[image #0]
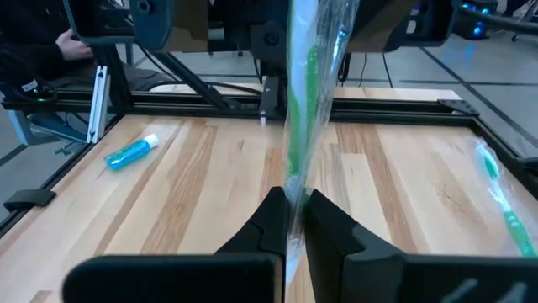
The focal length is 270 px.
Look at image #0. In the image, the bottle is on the left.
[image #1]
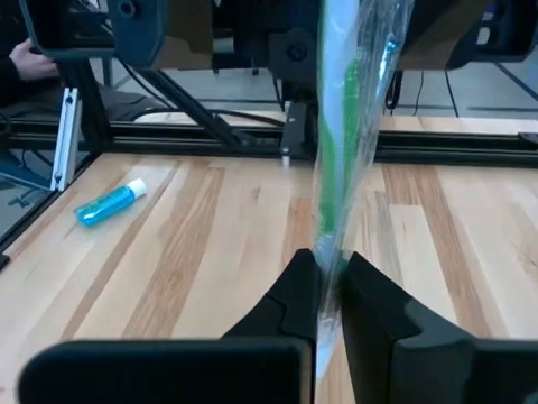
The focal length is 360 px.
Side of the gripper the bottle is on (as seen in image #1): left
